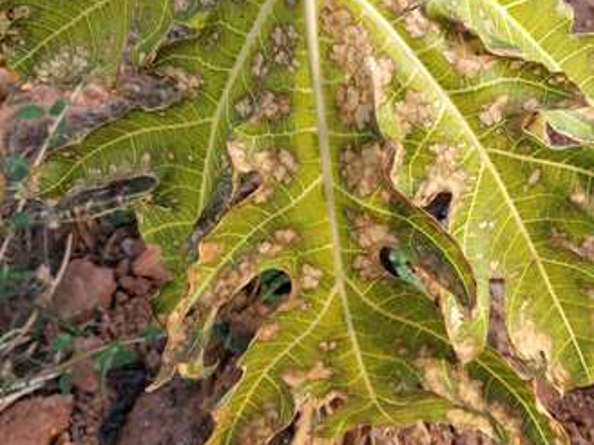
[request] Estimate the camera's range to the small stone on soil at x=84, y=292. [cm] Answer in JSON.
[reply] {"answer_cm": 111.8}
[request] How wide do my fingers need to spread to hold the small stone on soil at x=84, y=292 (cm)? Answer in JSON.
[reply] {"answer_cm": 5.4}
